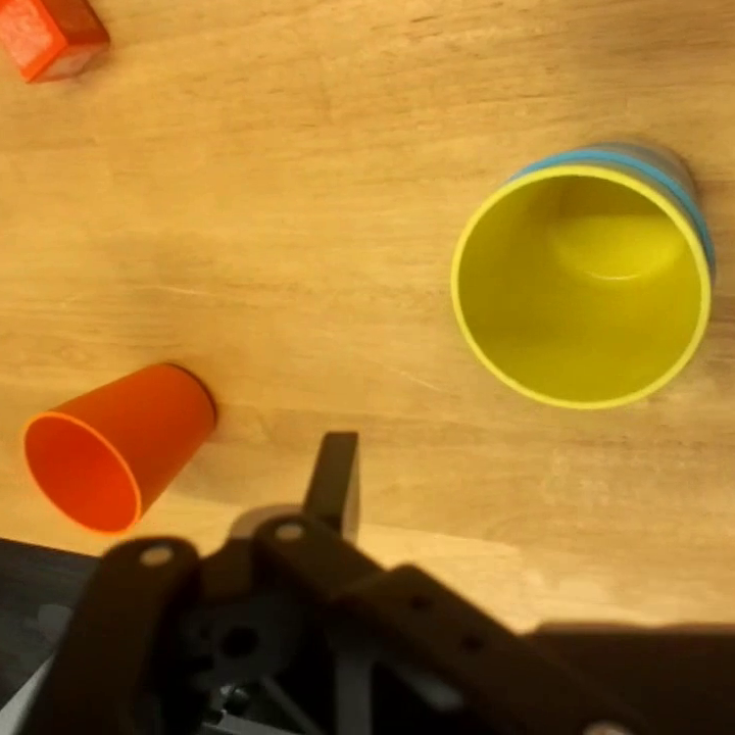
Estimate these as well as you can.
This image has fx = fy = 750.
[request] Which appears later when sweeping across the photo from left to right, the yellow cup located at (582, 261) or the orange cup located at (129, 468)?
[reply] The yellow cup
[request] If you nudge a selection box from the red block located at (51, 34) to the yellow cup located at (582, 261) on this image using arrow keys, do you press right or left?
[reply] Right
[request] With pixel columns counted from the left edge, is the centre column minus the red block located at (51, 34)'s column negative or positive?
[reply] Positive
